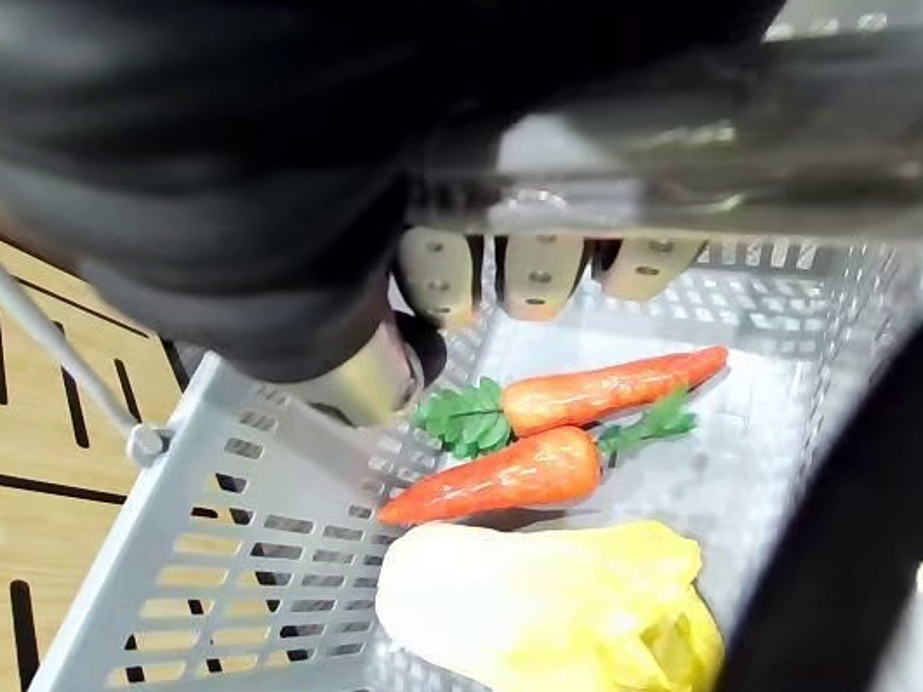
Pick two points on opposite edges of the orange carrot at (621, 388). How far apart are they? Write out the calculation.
Physical size ~ 12.1 cm
Endpoints: (504, 411), (720, 369)
Apparent size = sqrt((720 - 504)**2 + (411 - 369)**2) = 220 px
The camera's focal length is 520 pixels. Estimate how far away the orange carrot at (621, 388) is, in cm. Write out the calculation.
Distance from the camera = focal length * physical size / apparent size = 520 * 12.1 / 220 = 28.6 cm
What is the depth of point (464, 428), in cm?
33.5
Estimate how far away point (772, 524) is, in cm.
24.1
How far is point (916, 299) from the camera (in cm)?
16.8
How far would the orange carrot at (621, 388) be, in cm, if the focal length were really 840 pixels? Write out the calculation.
Distance from the camera = focal length * physical size / apparent size = 840 * 12.1 / 220 = 46.2 cm
